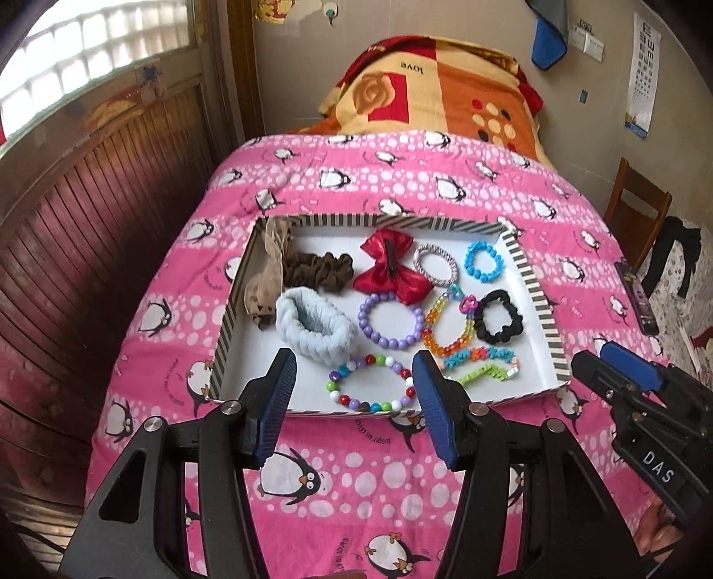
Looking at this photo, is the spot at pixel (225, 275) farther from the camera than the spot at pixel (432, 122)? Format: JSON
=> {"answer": false}
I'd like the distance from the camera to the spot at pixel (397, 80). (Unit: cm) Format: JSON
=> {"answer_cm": 48.9}
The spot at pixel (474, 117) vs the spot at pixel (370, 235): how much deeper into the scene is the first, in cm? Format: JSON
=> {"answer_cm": 14.6}
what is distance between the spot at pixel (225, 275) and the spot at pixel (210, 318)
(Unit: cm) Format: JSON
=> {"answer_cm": 5.8}
